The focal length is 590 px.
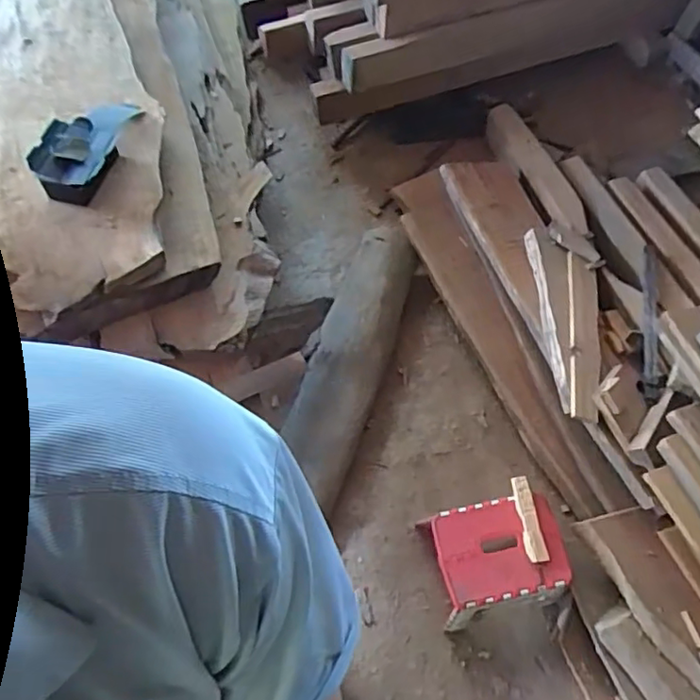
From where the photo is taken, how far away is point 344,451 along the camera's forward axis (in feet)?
5.00

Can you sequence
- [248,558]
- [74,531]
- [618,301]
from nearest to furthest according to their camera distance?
[74,531]
[248,558]
[618,301]

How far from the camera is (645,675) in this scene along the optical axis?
1203 millimetres

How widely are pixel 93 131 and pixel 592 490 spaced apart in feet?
4.82

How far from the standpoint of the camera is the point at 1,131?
4.695ft

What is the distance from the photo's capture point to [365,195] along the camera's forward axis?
1.93m

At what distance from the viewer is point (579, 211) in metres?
1.69

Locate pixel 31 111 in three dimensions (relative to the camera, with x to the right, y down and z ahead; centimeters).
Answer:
(-77.7, -58.1, 144.3)

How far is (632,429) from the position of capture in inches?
52.60

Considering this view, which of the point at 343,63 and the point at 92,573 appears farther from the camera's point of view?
the point at 343,63

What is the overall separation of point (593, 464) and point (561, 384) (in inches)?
8.65

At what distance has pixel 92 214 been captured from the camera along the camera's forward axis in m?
1.34

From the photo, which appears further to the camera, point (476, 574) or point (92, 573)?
point (476, 574)

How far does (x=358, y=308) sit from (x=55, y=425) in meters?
1.55

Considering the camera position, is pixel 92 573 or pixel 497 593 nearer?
pixel 92 573

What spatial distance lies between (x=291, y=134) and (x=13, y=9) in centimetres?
86.3

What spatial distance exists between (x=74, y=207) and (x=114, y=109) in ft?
1.02

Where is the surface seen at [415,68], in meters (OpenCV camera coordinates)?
(0.205, -0.879, 1.846)

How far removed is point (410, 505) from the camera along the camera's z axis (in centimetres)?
152.1

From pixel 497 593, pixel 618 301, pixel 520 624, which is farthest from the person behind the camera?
pixel 618 301

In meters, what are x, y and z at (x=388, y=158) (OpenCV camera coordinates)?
(0.133, -0.666, 2.053)

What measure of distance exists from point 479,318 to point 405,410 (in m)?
0.34

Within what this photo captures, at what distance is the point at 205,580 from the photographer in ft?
0.70
